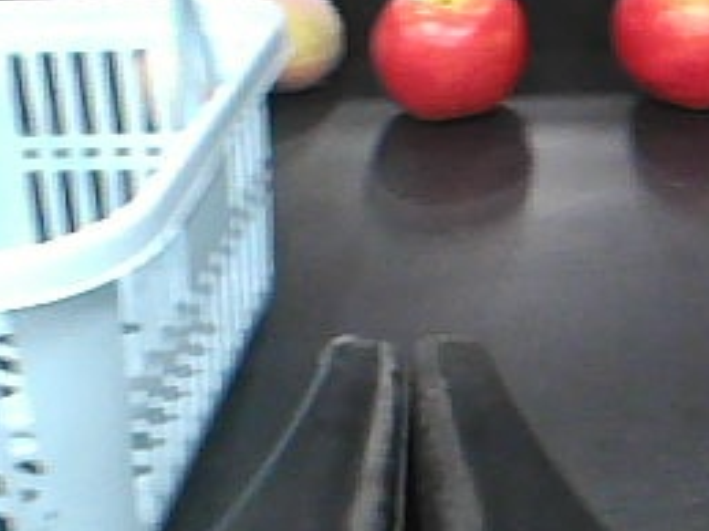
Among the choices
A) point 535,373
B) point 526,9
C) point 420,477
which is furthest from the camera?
point 526,9

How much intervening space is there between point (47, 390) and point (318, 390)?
1.237 ft

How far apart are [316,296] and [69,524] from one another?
8.98 inches

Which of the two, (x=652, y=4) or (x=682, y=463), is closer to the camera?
(x=682, y=463)

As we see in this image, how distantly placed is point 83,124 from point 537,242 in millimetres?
247

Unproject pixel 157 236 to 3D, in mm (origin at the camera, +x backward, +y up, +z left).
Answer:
(-461, 10, 67)

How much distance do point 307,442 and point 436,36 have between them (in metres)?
0.753

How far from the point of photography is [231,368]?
62.2 cm

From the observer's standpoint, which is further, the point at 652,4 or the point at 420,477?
the point at 652,4

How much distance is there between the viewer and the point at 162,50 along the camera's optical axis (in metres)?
0.662

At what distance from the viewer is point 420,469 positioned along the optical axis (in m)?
0.101

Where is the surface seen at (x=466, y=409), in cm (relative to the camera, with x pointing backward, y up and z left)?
(-10.4, -1.1, -0.8)

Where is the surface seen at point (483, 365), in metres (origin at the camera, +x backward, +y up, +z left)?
(-0.110, -0.008, -0.010)

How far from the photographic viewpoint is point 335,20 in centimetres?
94.4

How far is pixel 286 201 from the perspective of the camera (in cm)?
80.2

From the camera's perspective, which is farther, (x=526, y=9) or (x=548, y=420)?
(x=526, y=9)

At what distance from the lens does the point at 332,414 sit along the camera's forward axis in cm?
10.3

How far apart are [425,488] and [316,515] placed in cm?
1.3

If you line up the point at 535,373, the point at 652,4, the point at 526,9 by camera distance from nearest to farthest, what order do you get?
the point at 535,373
the point at 652,4
the point at 526,9

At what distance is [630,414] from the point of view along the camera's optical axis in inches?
22.95

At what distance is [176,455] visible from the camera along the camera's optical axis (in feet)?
1.806

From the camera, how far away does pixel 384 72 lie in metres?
0.866

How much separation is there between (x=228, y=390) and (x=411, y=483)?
53.3 centimetres
